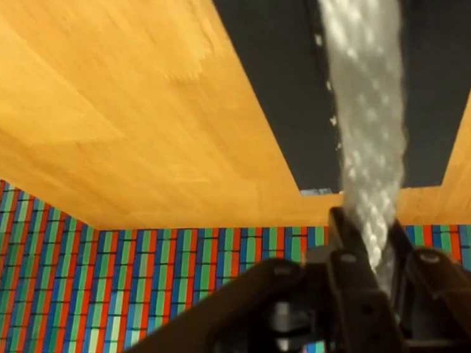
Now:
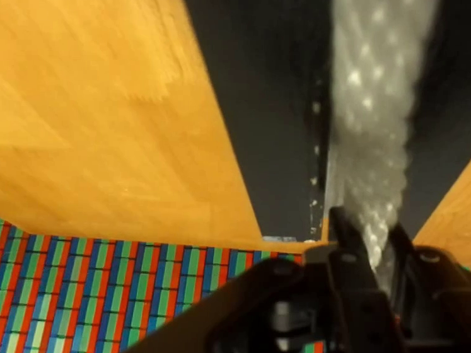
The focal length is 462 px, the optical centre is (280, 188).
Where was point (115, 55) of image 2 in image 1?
[153, 38]
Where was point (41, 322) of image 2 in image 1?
[117, 317]
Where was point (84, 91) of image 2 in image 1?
[130, 78]
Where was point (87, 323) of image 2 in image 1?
[158, 315]
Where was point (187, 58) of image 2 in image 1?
[215, 32]
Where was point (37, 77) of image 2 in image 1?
[89, 70]
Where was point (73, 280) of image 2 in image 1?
[141, 276]
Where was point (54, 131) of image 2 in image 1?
[109, 122]
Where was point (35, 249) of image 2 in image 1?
[105, 250]
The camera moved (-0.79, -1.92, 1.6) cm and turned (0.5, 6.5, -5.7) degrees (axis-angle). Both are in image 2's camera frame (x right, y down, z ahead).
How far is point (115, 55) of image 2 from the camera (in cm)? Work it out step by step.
Same point in image 1: (153, 38)
Lens distortion: small
Corrected for the turn = (153, 38) rotated by (-0.5, -6.5, 5.7) degrees = (111, 22)
Disparity in y = 22 - 55 = -33 px
Pixels from centre = 22 - 188 = -166 px
Depth = (focal length * move down - pixels from centre * move ahead) / disparity = (462 * (-1.92) - (-166) * 1.6) / (-33) = (-887.04 - (-265.6)) / (-33) = -621.44 / (-33) = 18.8 cm
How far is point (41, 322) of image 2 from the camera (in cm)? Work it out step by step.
Same point in image 1: (117, 317)
Lens distortion: small
Corrected for the turn = (117, 317) rotated by (-0.5, -6.5, 5.7) degrees = (42, 308)
Disparity in y = 308 - 322 = -14 px
Pixels from centre = 308 - 188 = 120 px
Depth = (focal length * move down - pixels from centre * move ahead) / disparity = (462 * (-1.92) - 120 * 1.6) / (-14) = (-887.04 - 192) / (-14) = -1079.04 / (-14) = 77.1 cm
